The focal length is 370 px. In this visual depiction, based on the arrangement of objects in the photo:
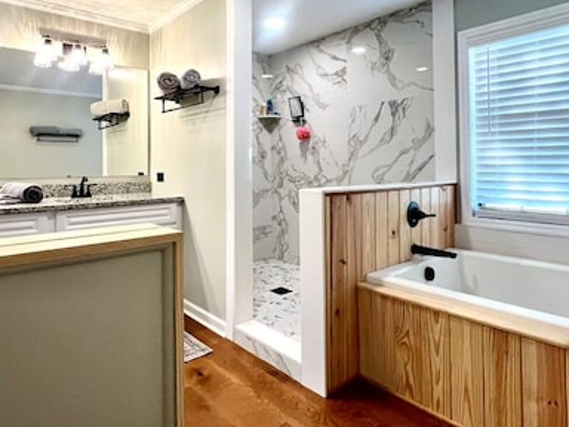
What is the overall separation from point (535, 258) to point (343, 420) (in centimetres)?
151

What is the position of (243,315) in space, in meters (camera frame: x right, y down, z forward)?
(-0.28, 0.62, 2.47)

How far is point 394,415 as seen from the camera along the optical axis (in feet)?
6.04

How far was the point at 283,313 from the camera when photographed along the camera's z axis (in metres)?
2.77

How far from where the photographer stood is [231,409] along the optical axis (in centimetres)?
182

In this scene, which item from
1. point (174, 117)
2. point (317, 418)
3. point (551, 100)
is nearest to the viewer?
point (317, 418)

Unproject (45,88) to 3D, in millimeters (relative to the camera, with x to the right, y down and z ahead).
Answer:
(-1835, -956, 2552)

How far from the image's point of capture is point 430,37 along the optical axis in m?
2.69

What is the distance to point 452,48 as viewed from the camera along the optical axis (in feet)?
8.41

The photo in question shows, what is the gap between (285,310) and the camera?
2822 mm

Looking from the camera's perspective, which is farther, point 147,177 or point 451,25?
point 147,177

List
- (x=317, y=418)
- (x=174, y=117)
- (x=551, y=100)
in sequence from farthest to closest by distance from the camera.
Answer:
1. (x=174, y=117)
2. (x=551, y=100)
3. (x=317, y=418)

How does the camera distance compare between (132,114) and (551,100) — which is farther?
(132,114)

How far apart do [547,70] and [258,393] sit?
2403 millimetres

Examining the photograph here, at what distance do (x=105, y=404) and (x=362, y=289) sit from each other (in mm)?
1431

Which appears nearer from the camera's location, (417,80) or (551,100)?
(551,100)

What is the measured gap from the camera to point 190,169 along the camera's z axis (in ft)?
8.80

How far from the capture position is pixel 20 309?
0.68 metres

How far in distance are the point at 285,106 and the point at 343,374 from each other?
268 cm

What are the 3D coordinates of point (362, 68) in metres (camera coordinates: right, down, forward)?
(0.65, -1.26, 3.15)

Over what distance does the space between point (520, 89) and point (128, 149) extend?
2833 millimetres

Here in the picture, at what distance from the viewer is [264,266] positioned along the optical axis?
3.95 meters

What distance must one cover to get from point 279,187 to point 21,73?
2563mm
